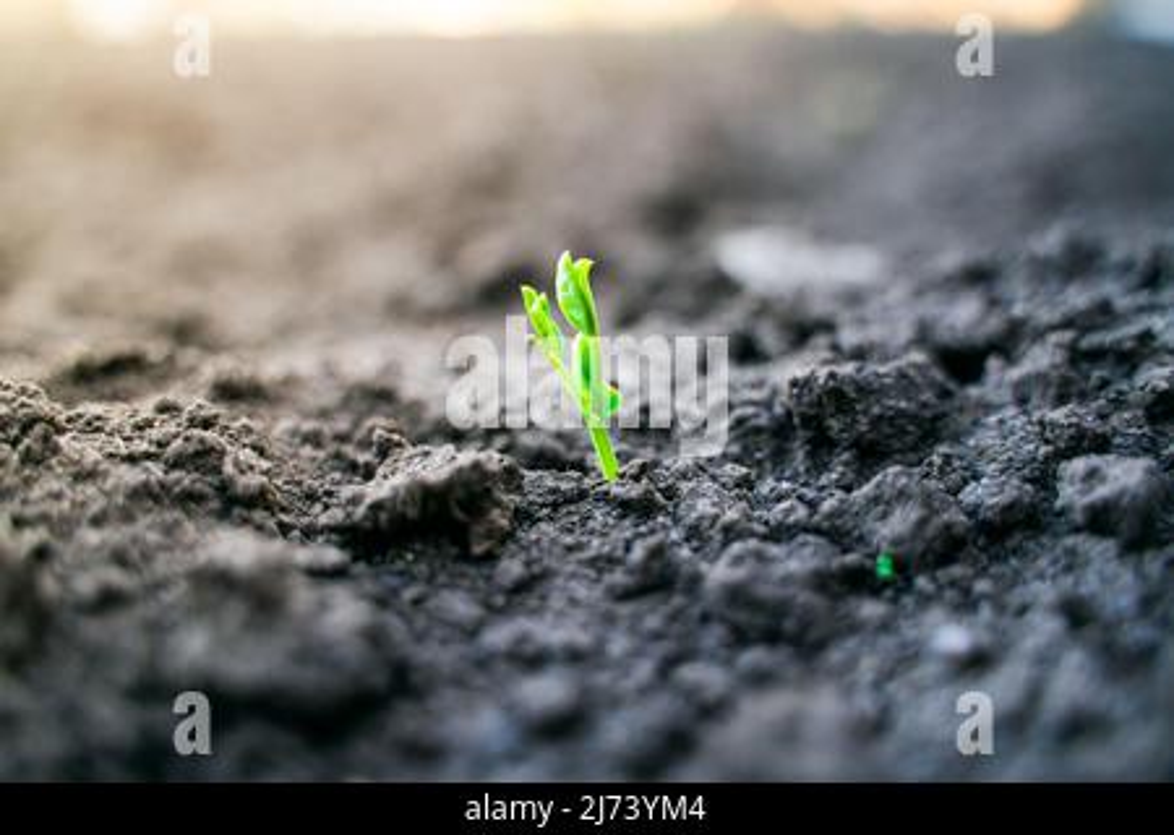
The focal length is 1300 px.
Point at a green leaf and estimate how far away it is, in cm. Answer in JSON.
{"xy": [577, 293], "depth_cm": 22.2}
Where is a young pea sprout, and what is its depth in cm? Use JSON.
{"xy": [583, 350], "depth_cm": 22.2}
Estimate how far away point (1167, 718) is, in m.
0.176
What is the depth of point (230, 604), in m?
0.188
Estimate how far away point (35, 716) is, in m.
0.181
